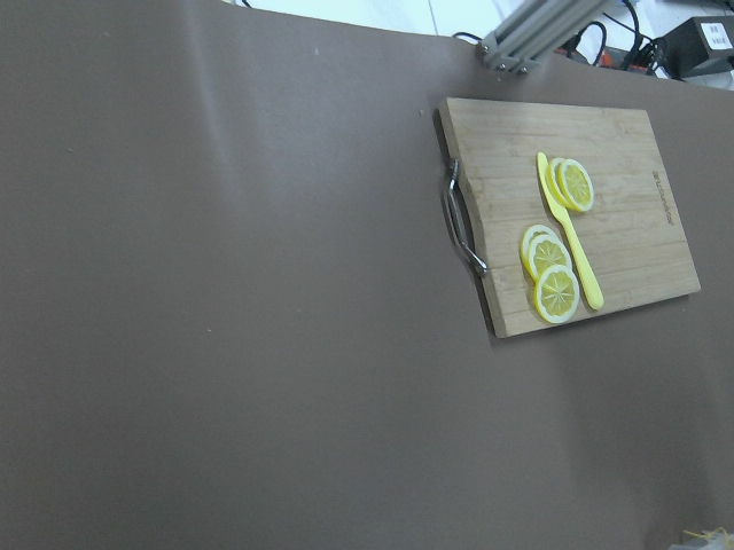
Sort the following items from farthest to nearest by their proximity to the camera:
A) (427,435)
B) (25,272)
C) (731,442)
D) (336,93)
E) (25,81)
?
1. (731,442)
2. (336,93)
3. (427,435)
4. (25,81)
5. (25,272)

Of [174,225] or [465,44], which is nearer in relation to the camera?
[174,225]

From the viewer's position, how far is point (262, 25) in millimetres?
467

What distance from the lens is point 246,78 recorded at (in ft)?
1.47

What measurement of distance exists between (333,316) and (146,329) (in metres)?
0.14

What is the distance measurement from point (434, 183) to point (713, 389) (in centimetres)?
44.6

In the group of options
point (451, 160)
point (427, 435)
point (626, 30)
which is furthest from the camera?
point (626, 30)

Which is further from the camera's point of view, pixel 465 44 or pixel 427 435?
pixel 465 44

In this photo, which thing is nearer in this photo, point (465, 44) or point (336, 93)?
point (336, 93)

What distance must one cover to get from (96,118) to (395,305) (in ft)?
0.89

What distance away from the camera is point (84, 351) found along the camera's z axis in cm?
34.7

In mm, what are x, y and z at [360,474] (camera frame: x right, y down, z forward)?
(-5, 153, 416)

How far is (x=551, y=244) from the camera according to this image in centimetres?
53.8

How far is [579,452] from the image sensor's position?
0.53 meters

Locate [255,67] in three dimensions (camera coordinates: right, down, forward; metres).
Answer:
(-0.096, -0.180, 0.455)

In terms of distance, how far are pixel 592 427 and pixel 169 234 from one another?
0.44 metres

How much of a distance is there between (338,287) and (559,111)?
1.146 ft

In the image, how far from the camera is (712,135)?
0.79m

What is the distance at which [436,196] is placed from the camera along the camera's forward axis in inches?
20.31

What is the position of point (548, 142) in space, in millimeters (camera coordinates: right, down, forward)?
(198, -148, 584)

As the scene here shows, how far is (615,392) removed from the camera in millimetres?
569

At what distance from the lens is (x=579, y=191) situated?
1.882 ft

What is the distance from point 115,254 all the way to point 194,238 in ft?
0.18
